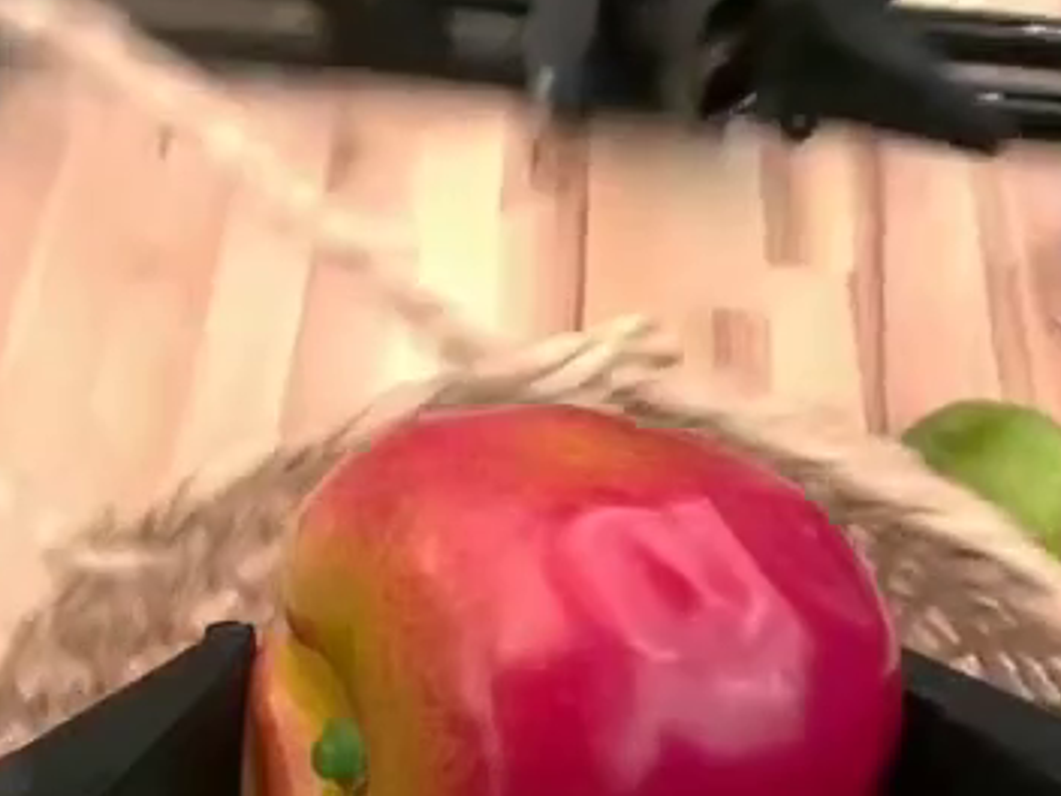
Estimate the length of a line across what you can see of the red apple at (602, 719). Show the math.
True size: about 5.8 cm
Endpoints: (251, 719), (896, 719)
Apparent size = 896 - 251 = 645 px
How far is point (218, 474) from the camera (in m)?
0.213
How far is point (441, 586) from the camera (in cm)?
8.0
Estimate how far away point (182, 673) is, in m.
0.089
